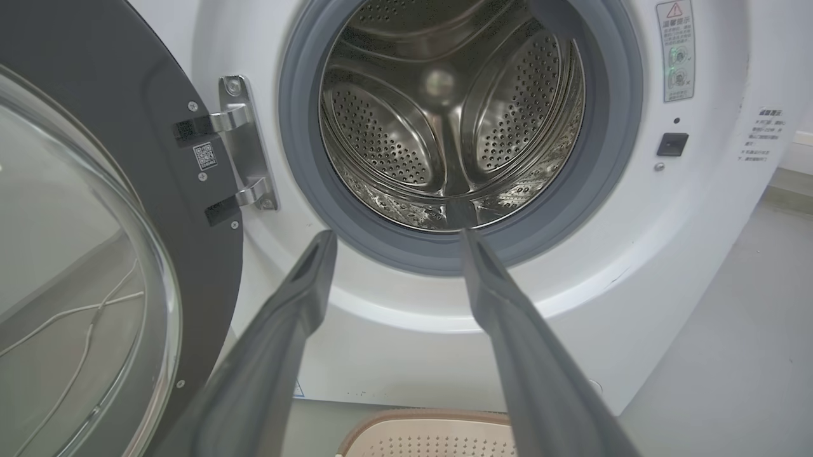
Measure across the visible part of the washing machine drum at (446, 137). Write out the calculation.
Physical size ≈ 33.2 cm
Edge pixels: (283, 137), (633, 137)
Size in pixels = 633 - 283 = 350 px
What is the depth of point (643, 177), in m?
0.304
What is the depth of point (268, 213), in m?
0.362
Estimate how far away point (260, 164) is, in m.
0.329
